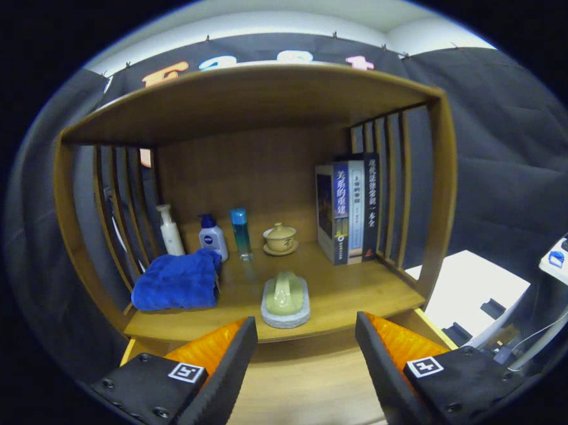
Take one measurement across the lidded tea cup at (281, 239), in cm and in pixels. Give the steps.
Actual span ≈ 8.2 cm
Opposite edges: (264, 238), (296, 241)
Span in pixels = √((296 - 264)² + (241 - 238)²) = 32 px
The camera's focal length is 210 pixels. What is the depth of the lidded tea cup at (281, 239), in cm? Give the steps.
Depth = focal length · actual span / span in pixels = 210 · 8.2 / 32 = 53.8 cm
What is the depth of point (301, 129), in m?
0.496
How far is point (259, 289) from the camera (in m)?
0.390
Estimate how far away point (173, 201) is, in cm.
49.1
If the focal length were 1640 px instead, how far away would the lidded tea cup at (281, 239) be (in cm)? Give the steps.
Depth = focal length · actual span / span in pixels = 1640 · 8.2 / 32 = 420.2 cm
